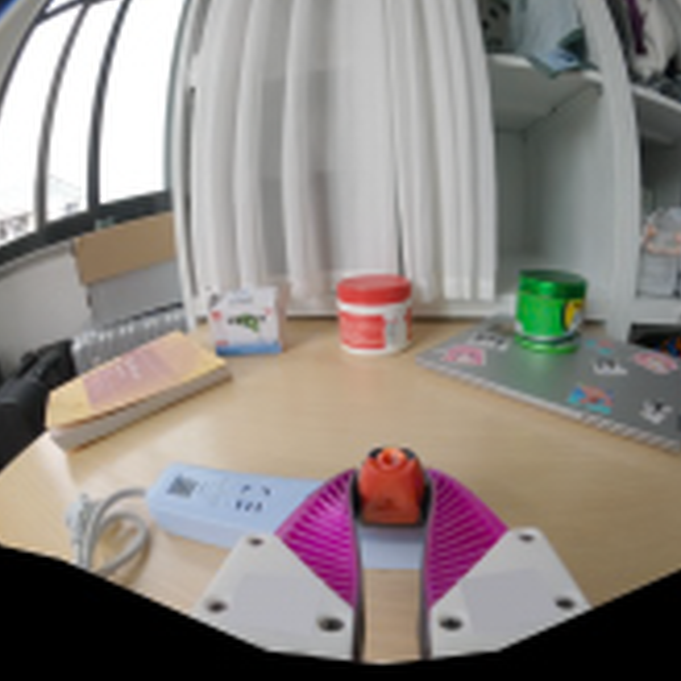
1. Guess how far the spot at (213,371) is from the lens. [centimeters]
around 41.8 centimeters
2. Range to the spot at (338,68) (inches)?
around 18.2 inches
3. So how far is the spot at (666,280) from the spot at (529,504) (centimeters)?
around 58.6 centimeters
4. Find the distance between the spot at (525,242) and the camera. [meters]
around 1.057 meters
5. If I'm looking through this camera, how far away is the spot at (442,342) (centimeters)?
around 44.1 centimeters
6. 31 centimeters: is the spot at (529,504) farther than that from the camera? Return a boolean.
false
